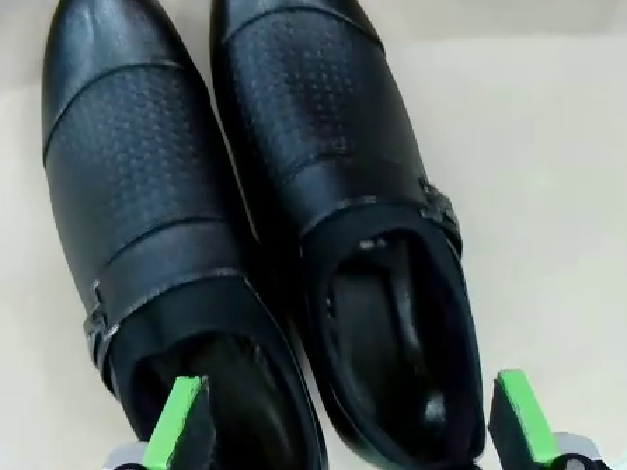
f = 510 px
**Question:** I'm trying to figure out if the surface at (x=46, y=303) or the surface at (x=528, y=28) is closer to the camera. Which?
**Answer:** surface at (x=46, y=303)

**Question:** Could you estimate how far the surface at (x=300, y=251) is from the camera, in inches?
**Answer:** 6.8

**Question:** The surface at (x=512, y=72) from the surface at (x=75, y=379), distance, in inches?
**Answer:** 11.8

**Question:** Need depth of the surface at (x=73, y=336) from the camera. (Unit: inches)
**Answer:** 9.4

**Question:** Is the surface at (x=75, y=379) less than 20 inches away from where the picture was taken?
**Answer:** Yes.

**Question:** Which one's nearer, the surface at (x=58, y=293) or the surface at (x=512, y=72)?
**Answer:** surface at (x=58, y=293)

